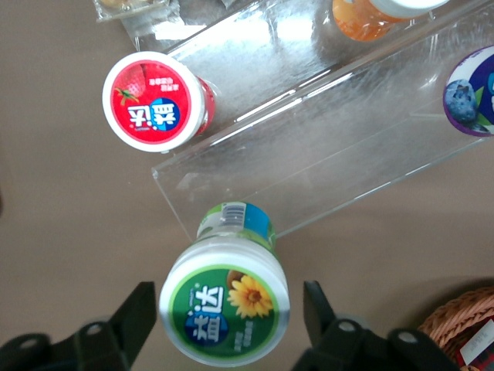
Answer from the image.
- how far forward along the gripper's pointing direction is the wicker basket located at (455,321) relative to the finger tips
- It's 5.9in.
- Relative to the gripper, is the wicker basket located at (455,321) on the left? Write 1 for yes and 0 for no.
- 0
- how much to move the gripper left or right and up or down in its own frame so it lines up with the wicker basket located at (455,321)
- It's 9.1in to the right and 4.4in down in the gripper's frame.
